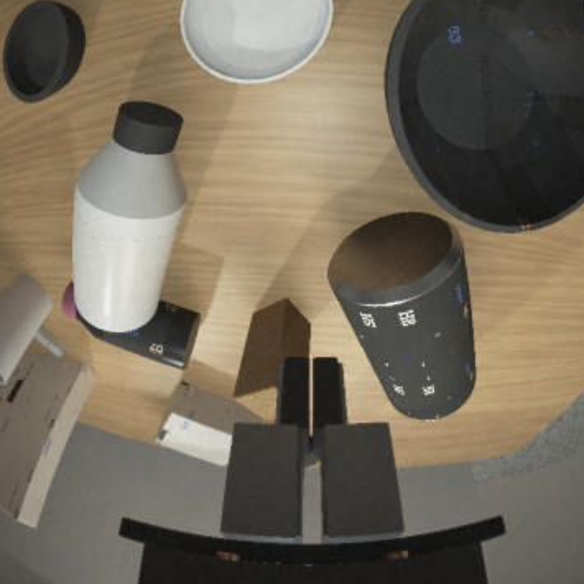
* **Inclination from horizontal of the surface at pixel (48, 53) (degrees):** 0
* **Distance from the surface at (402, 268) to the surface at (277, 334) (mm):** 89
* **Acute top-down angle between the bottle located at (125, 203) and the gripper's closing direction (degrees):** 62
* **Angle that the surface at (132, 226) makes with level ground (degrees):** 32
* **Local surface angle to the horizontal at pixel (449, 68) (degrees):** 0
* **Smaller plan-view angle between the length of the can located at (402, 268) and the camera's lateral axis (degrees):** 64
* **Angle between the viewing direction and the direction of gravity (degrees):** 41
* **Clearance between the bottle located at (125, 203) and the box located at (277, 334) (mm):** 61
